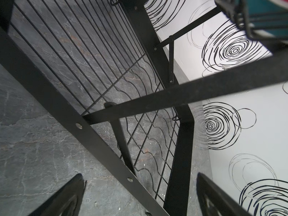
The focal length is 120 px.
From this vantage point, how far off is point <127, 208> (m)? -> 0.218 metres
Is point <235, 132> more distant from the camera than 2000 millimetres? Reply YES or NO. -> NO
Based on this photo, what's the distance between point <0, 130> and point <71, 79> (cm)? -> 9.6 centimetres
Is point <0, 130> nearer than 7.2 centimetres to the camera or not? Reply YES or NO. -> NO
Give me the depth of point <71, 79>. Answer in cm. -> 18.4 centimetres
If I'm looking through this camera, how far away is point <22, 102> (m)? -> 0.137 metres
